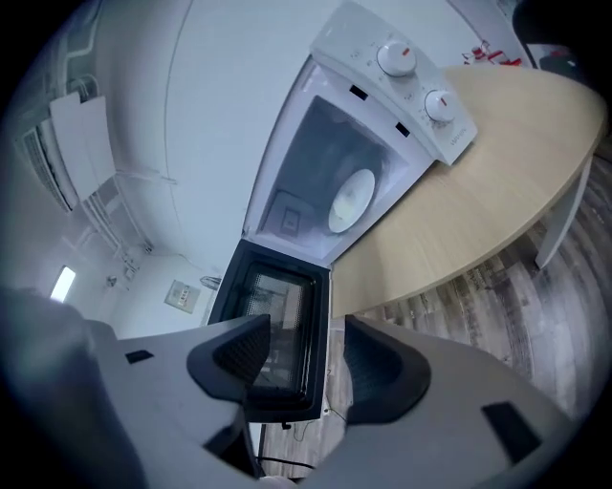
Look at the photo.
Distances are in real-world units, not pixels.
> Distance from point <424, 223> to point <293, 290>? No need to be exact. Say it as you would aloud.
eleven inches
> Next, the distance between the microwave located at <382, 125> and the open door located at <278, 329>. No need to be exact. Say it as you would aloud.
fifteen inches
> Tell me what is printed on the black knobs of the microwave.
The microwave's knobs are white, not black, with red marks on them.
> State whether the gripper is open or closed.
Open
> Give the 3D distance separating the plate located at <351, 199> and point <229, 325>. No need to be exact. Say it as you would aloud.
twelve inches
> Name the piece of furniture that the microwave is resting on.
A light wooden table
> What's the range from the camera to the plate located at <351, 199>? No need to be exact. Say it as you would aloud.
eleven inches
